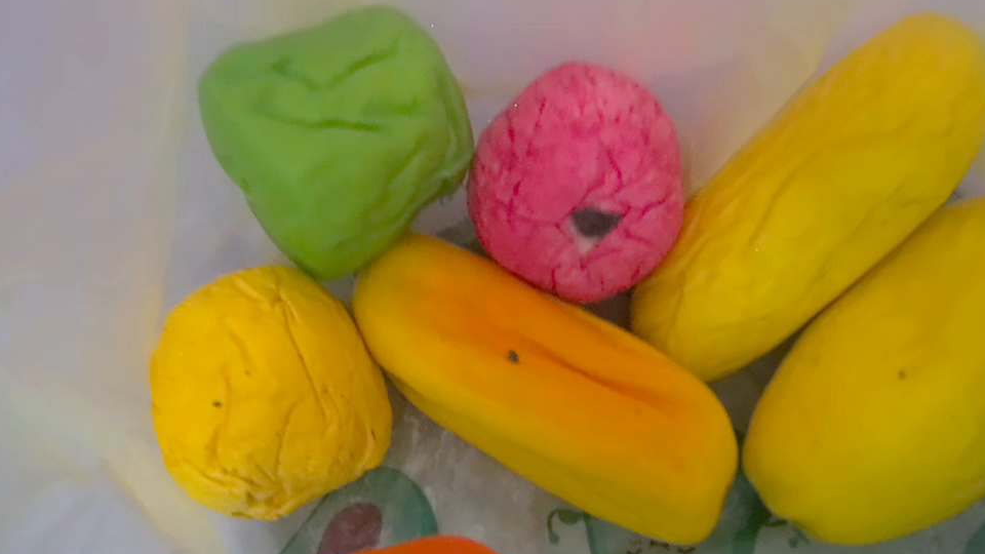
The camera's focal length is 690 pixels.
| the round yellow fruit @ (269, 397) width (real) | 2.4 in |
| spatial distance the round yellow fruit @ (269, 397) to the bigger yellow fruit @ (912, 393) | 6.4 in |
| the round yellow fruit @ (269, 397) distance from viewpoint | 7.1 in |
